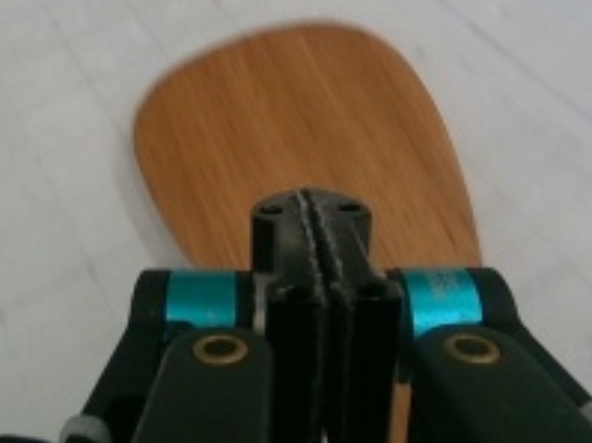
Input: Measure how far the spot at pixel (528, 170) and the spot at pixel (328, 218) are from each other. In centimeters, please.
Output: 9.5 cm
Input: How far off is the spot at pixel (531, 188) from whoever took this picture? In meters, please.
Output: 0.161 m
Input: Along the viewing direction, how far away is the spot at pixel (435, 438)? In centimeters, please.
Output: 6.4 cm
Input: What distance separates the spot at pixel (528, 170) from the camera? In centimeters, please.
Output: 16.4 cm
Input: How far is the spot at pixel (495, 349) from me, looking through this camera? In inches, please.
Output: 2.6 in
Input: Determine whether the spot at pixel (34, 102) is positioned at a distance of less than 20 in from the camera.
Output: Yes
